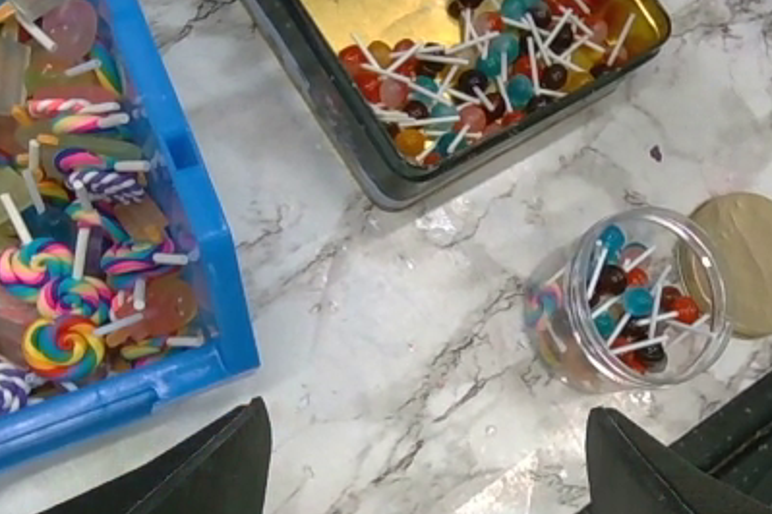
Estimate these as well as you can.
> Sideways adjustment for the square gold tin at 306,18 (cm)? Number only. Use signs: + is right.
-6
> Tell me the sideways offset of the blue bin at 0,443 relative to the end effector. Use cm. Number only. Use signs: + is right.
-15
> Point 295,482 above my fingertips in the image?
no
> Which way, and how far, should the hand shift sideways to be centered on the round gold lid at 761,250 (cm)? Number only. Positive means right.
18
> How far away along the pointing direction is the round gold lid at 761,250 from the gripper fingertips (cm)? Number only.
23
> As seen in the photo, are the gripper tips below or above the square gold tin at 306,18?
below
